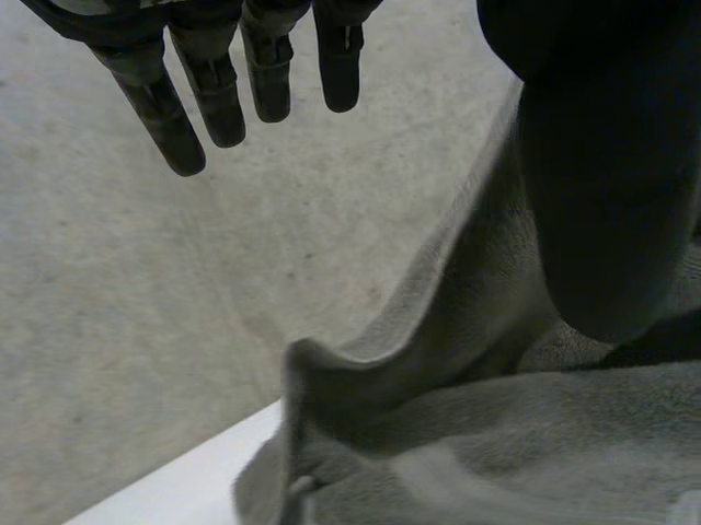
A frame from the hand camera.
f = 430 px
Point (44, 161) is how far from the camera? 19.6 inches.
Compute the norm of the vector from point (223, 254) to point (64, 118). 9.7 inches.
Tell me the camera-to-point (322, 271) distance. 25.4 inches.
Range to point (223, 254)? 22.9 inches.
